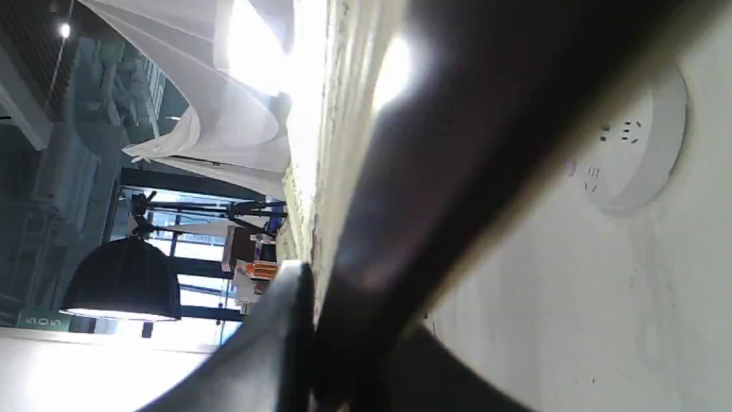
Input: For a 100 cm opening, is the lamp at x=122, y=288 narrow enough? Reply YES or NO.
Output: YES
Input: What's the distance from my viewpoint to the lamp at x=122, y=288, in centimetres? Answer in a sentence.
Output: The distance between the lens and the lamp at x=122, y=288 is 404 cm.
